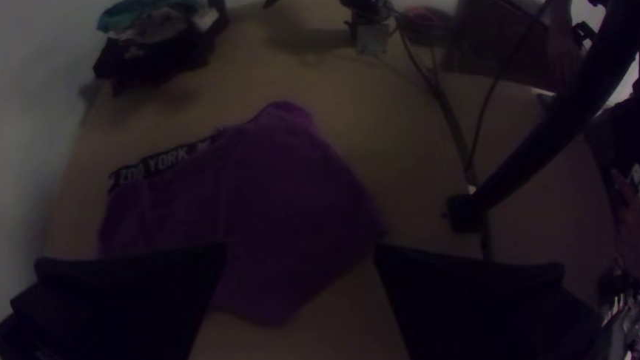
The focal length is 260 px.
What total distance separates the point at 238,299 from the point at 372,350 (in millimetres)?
153

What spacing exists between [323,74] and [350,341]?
375mm

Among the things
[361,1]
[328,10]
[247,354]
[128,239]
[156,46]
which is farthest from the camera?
[328,10]

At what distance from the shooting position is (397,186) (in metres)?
0.296

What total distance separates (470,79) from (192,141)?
19.08 inches

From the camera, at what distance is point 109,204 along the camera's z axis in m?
0.281

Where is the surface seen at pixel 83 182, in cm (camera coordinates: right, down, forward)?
(-46.7, 0.1, 34.4)

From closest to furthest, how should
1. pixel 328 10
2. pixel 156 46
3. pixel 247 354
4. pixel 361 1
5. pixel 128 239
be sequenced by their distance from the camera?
1. pixel 247 354
2. pixel 128 239
3. pixel 361 1
4. pixel 156 46
5. pixel 328 10

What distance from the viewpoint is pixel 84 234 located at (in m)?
0.294

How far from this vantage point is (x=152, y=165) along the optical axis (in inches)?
12.76

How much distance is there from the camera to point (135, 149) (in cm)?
36.1

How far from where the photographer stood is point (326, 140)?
0.331m

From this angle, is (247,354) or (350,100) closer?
(247,354)

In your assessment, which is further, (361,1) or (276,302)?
(361,1)

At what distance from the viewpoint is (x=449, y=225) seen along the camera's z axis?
27.0cm

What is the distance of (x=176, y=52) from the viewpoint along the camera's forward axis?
0.415m

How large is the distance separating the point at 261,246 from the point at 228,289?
6.2 cm

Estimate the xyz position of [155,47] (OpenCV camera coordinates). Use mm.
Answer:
(-329, -275, 388)

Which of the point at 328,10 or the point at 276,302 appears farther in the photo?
the point at 328,10

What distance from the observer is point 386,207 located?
0.285 metres

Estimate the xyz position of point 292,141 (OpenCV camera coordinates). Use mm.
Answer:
(-32, -45, 297)

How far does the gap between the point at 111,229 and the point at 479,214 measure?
48.6cm
